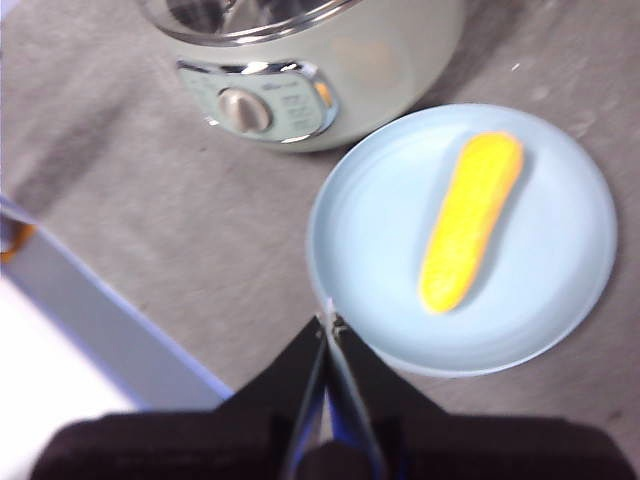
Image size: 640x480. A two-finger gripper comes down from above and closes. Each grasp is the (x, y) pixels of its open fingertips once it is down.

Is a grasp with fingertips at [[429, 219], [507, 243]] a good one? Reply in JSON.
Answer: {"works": true}

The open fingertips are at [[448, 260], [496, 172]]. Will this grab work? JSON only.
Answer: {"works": false, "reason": "too_narrow"}

